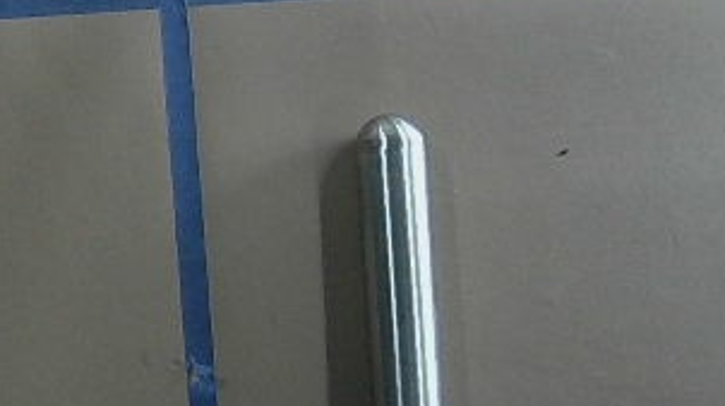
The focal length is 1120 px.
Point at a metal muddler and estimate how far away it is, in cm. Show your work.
Location: (392, 147)
Edge pixels: (376, 395), (439, 391)
Size in pixels = sqrt((439 - 376)^2 + (395 - 391)^2) = 63 px
Physical size ≈ 2.1 cm
Depth = focal length * physical size / size in pixels = 1120 * 2.1 / 63 = 37.3 cm
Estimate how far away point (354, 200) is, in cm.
39.4
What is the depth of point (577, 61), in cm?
40.2
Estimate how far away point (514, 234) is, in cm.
39.7
